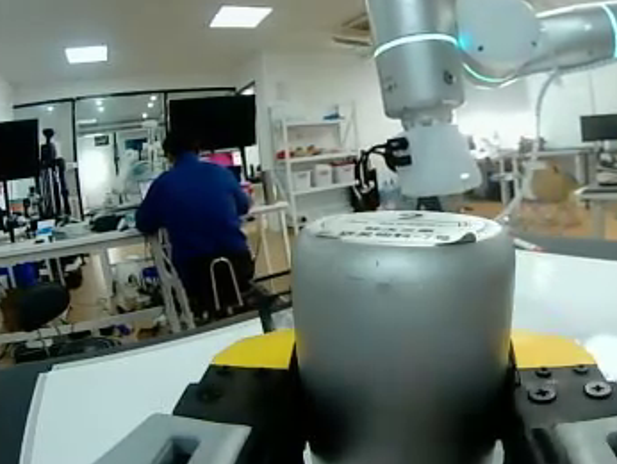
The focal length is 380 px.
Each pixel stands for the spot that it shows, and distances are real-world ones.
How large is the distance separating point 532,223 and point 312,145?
3.105 meters

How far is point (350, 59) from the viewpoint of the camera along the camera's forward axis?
520.4 cm

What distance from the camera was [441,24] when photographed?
1.128 feet

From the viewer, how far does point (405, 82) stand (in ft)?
1.191

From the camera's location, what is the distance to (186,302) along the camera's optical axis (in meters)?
2.070

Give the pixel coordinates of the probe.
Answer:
[402,334]

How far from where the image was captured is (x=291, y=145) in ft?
16.892

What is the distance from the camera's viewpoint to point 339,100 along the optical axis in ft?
17.274

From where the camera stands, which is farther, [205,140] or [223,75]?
[223,75]

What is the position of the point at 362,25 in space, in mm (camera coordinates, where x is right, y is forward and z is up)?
(575, 4151, 2537)

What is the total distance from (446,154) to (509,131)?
5602 mm

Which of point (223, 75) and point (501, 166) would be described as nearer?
point (501, 166)

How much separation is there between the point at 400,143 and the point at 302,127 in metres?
4.979

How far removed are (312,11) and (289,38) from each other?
891 mm

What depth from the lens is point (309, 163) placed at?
16.890 feet

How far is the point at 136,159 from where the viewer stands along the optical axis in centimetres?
295.5

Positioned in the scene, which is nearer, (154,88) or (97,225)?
(97,225)

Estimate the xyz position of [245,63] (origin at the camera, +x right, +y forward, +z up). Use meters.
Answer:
(-1.085, 5.373, 2.506)
